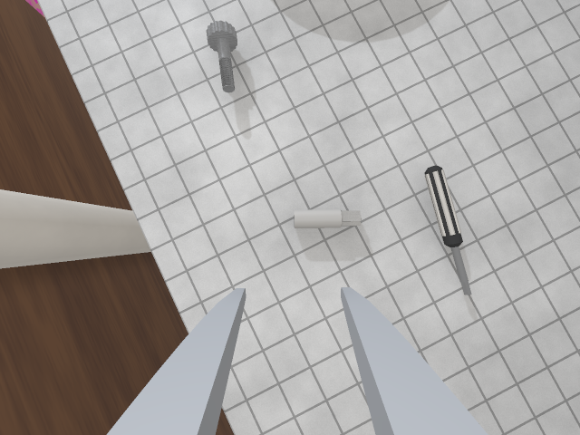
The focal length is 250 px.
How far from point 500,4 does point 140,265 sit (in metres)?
0.705

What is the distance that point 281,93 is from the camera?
8.39 inches

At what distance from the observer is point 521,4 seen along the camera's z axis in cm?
21.9

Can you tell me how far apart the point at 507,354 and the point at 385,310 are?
0.330ft

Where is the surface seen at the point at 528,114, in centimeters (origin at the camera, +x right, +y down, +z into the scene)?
(20.2, -8.7, 21.2)

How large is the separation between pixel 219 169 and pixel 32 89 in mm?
601

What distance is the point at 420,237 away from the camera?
8.03 inches

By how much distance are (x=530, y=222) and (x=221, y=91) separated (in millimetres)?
279

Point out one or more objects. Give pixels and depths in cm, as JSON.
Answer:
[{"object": "screwdriver", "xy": [447, 218], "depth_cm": 19.2}, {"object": "bolt", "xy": [223, 41], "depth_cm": 19.9}, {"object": "plug", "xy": [325, 218], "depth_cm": 19.2}]

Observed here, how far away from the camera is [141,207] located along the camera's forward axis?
8.10 inches

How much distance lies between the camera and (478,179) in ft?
0.681

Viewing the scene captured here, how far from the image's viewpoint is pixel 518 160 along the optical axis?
0.685 ft

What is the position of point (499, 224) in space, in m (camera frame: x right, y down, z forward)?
(0.172, 0.006, 0.205)

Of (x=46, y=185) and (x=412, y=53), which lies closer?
(x=412, y=53)

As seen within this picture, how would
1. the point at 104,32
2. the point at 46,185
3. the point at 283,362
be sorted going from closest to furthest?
the point at 283,362 → the point at 104,32 → the point at 46,185

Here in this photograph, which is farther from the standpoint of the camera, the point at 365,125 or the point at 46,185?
the point at 46,185

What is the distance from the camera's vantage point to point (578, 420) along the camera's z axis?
193mm

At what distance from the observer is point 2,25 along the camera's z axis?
516 millimetres
